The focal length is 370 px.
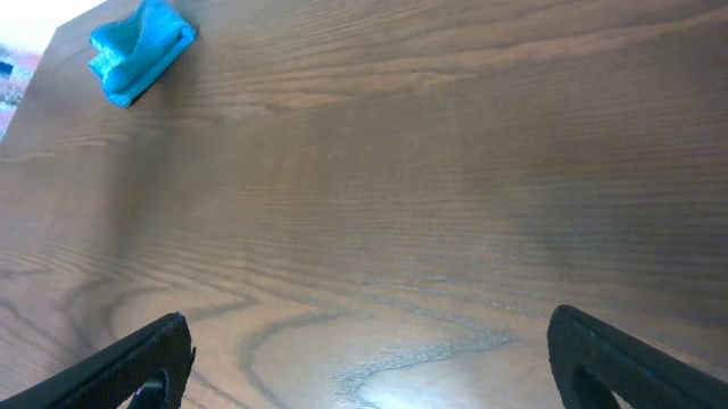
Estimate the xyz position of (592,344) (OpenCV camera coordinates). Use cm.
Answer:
(4.9, 3.0, 7.7)

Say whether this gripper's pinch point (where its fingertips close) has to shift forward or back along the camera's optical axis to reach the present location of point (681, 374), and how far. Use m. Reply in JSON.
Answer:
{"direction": "back", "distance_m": 0.035}

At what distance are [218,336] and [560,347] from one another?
282 mm

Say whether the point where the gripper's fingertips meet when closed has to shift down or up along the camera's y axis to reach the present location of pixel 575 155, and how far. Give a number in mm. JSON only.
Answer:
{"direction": "up", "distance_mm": 63}

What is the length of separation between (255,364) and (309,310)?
6.2 centimetres

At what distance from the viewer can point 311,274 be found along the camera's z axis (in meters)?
0.28

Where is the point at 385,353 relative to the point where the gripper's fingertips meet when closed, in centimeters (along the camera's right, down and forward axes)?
(1.6, 6.2, 14.0)

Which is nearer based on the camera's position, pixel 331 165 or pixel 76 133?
pixel 331 165

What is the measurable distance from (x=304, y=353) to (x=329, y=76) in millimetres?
239

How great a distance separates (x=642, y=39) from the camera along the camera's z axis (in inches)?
8.70

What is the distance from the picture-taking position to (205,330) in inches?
12.40

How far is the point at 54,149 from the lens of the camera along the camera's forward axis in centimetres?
60.7

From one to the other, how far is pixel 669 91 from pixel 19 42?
134.9 cm

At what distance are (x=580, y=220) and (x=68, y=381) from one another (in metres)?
0.23

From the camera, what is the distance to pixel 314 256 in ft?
0.94

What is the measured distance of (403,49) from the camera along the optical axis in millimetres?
310

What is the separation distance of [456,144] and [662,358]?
20.5cm

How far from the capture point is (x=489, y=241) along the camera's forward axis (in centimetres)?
22.6

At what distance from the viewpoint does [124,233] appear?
0.42 meters

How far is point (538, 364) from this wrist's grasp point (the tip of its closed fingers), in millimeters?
146

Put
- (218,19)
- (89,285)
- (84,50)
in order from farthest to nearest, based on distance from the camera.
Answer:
1. (84,50)
2. (218,19)
3. (89,285)

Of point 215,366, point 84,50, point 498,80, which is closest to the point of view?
point 498,80

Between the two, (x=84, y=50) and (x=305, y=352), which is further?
(x=84, y=50)

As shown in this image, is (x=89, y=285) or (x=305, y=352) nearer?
(x=305, y=352)

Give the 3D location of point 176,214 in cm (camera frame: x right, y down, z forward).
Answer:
(-19.2, 1.2, 38.5)

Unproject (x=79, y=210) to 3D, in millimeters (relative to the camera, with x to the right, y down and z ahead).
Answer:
(-380, 11, 493)

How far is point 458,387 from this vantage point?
0.21 m
